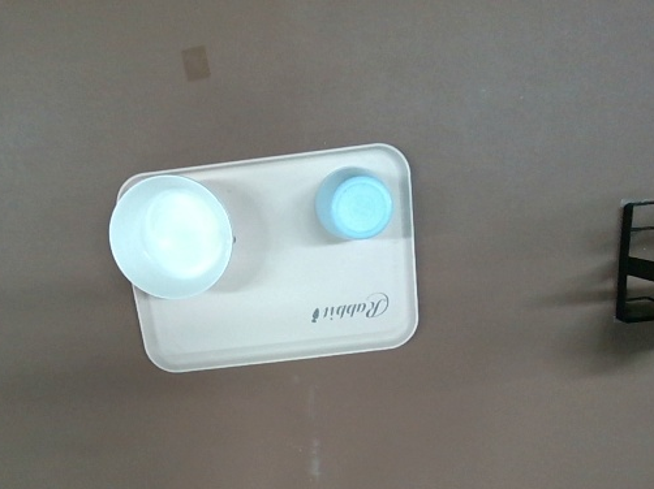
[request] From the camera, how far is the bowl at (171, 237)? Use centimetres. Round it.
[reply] ~52 centimetres
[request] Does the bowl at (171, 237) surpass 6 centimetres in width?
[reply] Yep
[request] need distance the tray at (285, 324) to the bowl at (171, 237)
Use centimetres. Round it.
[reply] ~16 centimetres
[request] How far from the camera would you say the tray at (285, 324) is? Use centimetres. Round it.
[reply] ~57 centimetres
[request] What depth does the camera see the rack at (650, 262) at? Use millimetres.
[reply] ~497 millimetres
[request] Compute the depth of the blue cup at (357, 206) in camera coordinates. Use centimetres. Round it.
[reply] ~44 centimetres
